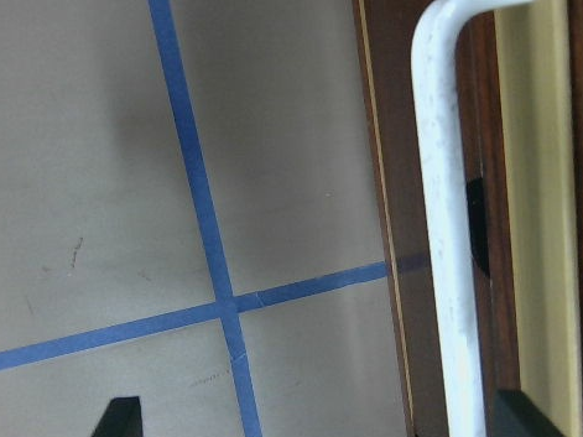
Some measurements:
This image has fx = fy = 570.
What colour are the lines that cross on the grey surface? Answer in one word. Blue
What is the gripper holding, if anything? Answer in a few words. Nothing that can be seen
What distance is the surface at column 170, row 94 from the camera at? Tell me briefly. Somewhere near 29 cm.
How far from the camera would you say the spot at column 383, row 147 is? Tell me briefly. About 30 cm from the camera.
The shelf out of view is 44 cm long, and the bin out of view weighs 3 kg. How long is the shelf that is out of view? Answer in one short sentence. The shelf is 44 cm long.
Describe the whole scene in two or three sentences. A grey surface with scuff marks is divided by crossing blue lines. On the right is a dark brown, wood-look panel with a white bar handle in front of it and a cream strip beside it. Dark gripper tips show at the bottom edge of the photo.
